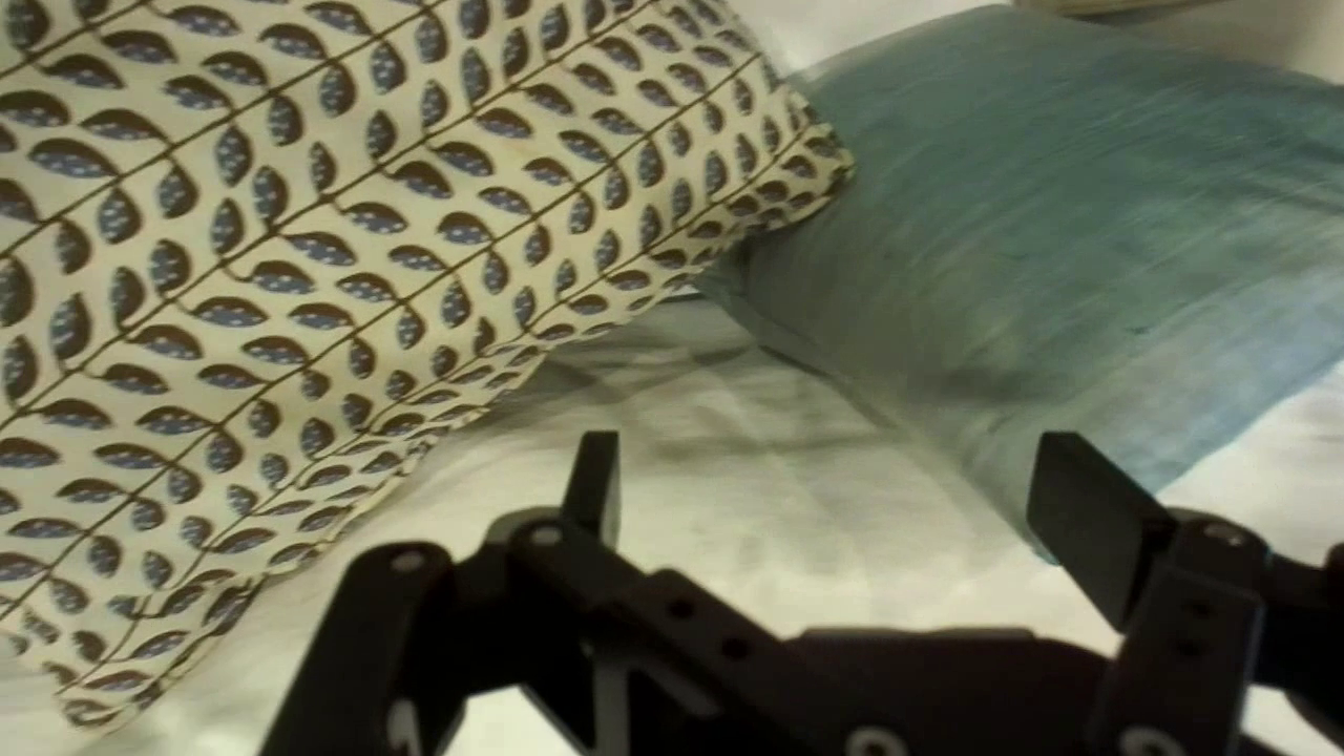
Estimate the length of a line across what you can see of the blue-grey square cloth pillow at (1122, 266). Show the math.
Actual size ≈ 29.6 cm
Edges: (835, 61), (1297, 391)
Size in pixels = √((1297 − 835)² + (391 − 61)²) = 568 px
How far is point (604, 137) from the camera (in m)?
0.329
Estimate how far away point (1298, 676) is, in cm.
11.4
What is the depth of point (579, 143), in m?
0.325
